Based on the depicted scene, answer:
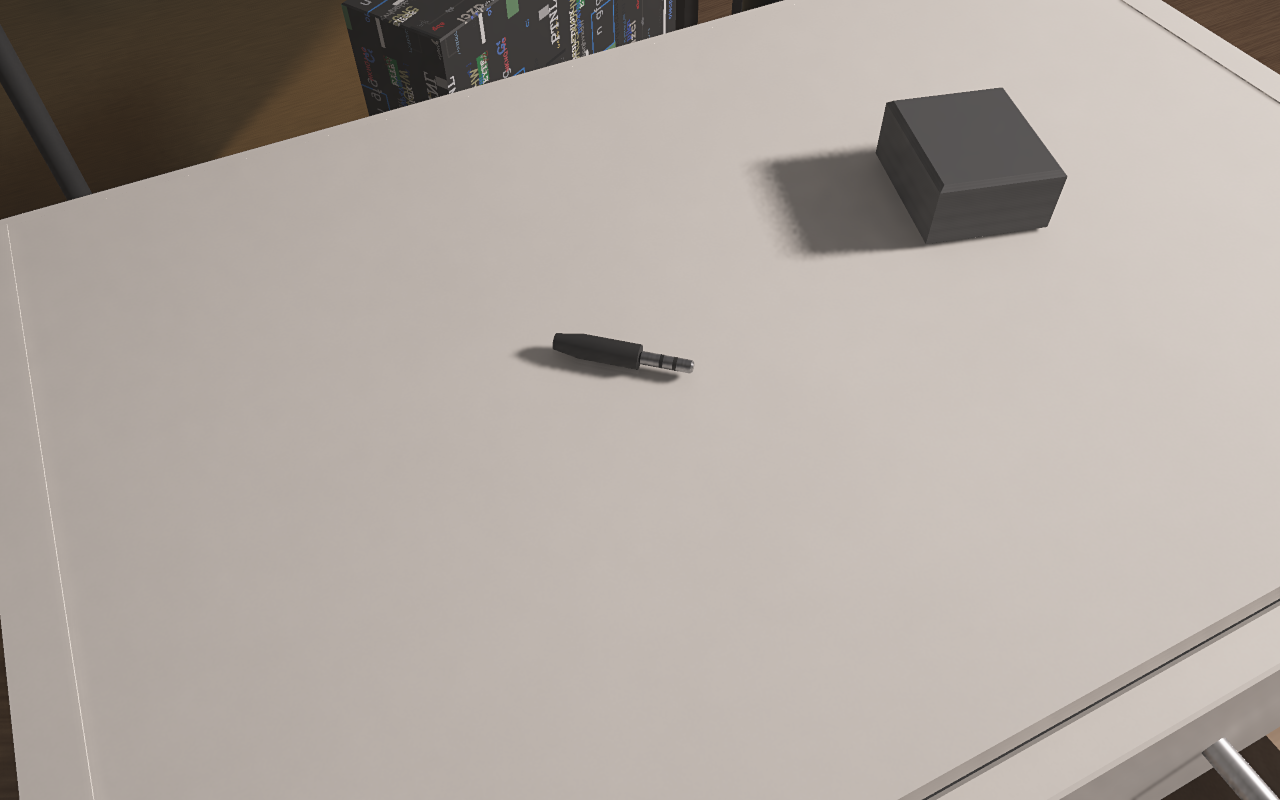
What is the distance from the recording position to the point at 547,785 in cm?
19.2

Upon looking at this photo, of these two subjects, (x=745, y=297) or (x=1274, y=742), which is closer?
(x=745, y=297)

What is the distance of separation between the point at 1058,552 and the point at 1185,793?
1.096ft

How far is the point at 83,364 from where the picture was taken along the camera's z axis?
0.854 feet

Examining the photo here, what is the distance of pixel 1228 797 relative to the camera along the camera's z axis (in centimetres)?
44.6

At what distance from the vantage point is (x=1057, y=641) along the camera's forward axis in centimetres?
21.0

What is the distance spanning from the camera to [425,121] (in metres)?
0.33

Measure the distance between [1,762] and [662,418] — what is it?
19.03 inches

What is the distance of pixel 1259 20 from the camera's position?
2536 millimetres

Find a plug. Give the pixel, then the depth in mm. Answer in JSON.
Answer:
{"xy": [616, 352], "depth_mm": 254}

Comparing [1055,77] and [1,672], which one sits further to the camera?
[1,672]

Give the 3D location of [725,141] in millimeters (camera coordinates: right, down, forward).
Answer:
(27, -82, 318)

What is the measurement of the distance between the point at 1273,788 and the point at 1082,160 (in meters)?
0.29

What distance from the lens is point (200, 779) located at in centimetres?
19.3

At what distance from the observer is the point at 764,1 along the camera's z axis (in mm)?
695

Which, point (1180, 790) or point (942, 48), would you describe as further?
point (1180, 790)

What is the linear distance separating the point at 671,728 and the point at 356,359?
0.413 ft

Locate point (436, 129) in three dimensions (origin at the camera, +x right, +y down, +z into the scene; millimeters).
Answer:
(-65, -87, 323)
